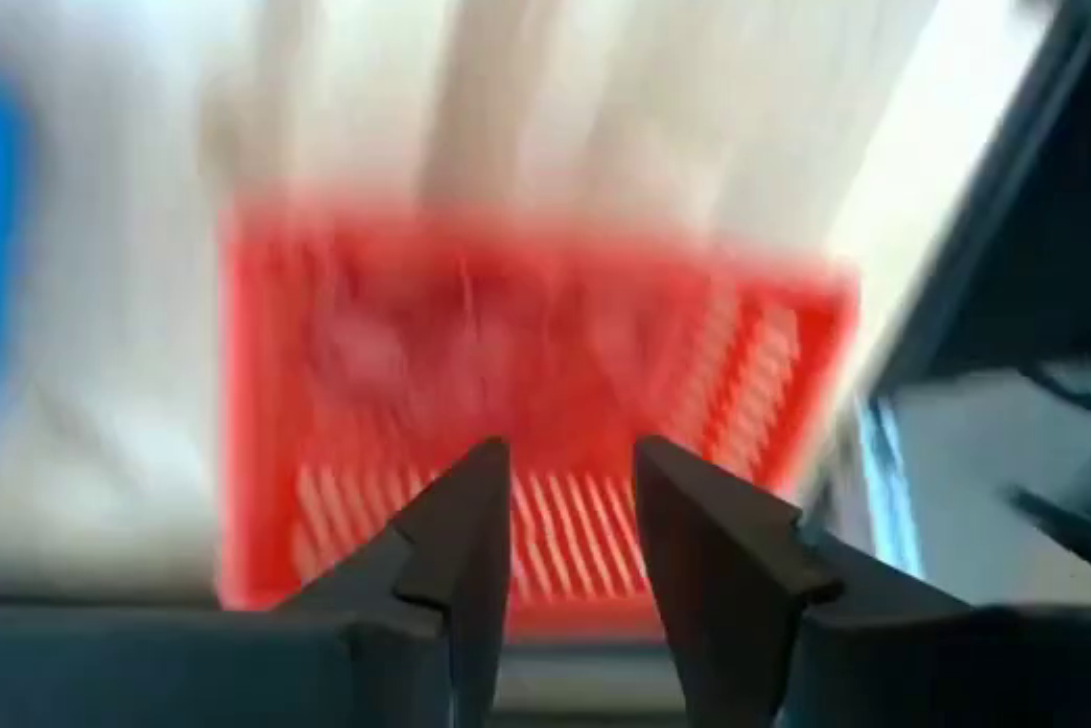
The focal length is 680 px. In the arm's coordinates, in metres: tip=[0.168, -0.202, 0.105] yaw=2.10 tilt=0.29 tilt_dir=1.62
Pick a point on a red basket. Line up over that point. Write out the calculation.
Red basket: at (429, 337)
Spot straight below the gripper: (449, 260)
Offset right in the picture ≈ -0.007 m
Offset up in the picture ≈ -0.025 m
Picture right, in the arm's axes = (cos(yaw), sin(yaw)) = (cos(2.10), sin(2.10)) = (-0.505, 0.863)
Picture up, in the arm's axes = (-sin(yaw), cos(yaw)) = (-0.863, -0.505)
Move = offset right * picture right + offset up * picture up = -0.007 * (-0.505, 0.863) + (-0.025) * (-0.863, -0.505) = (0.025, 0.007) m
New position = tip + move = (0.168, -0.202) + (0.025, 0.007) = (0.193, -0.195) m
Distance to move = sqrt(0.025^2 + 0.007^2) = 0.026 m
Lined up before the move (within 0.02 m)? 0.026 >= 0.02, so no
